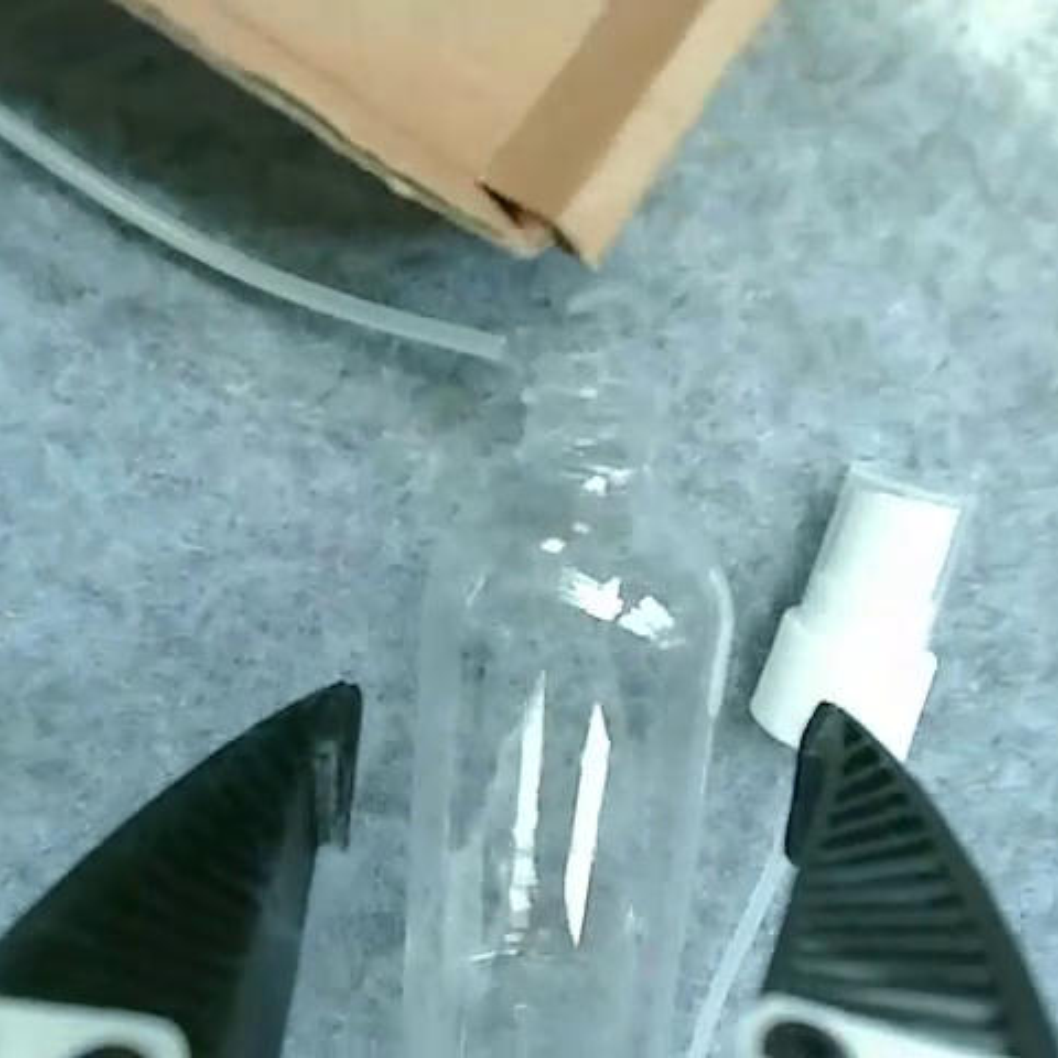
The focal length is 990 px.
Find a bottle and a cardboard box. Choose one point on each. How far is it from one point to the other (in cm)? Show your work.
Bottle: at (576, 627), depth ≈ 15.9 cm
Cardboard box: at (521, 115), depth ≈ 13.1 cm
Offset across the image ≈ 7.1 cm
Depth offset = 15.9 - 13.1 = 2.8 cm
Total distance = √(offset across the image² + depth offset²) = √(7.1² + 2.8²) = 7.6 cm
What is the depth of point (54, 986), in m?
0.079
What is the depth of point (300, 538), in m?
0.153
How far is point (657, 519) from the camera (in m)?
0.154
